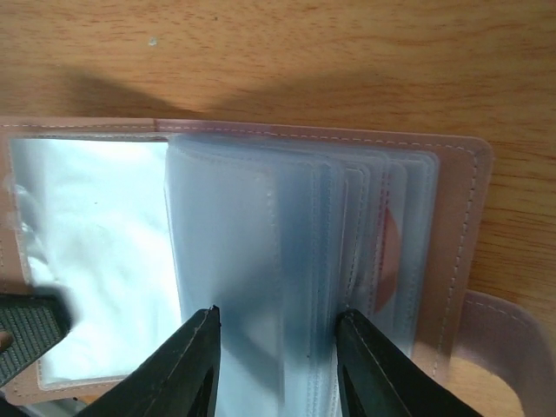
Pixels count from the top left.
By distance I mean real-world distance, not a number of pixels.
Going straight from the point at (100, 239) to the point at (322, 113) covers 0.088 metres.
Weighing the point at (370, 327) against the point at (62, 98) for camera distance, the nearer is the point at (370, 327).
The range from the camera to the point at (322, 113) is 0.097 metres.
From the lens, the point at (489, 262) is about 0.089 metres away.
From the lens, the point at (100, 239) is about 0.121 metres away.
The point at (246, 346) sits 0.098 metres from the camera.
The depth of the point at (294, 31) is 0.094 metres.
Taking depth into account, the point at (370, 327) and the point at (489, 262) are 0.038 metres apart.
